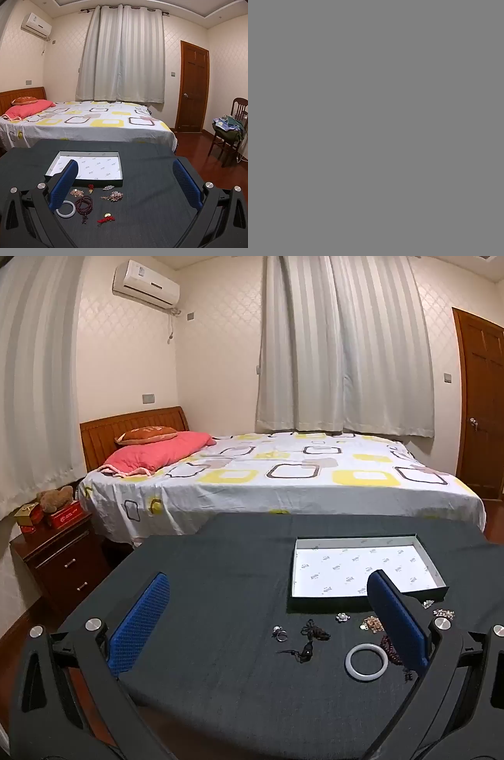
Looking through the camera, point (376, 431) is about 181.3 centimetres away.
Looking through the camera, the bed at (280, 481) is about 90.1 centimetres away.
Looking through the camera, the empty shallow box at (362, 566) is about 49.5 centimetres away.
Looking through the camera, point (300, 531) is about 70.8 centimetres away.
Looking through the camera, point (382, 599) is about 8.7 centimetres away.
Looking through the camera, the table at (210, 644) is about 36.0 centimetres away.
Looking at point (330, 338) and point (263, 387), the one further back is point (263, 387).
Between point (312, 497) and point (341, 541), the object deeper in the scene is point (312, 497).
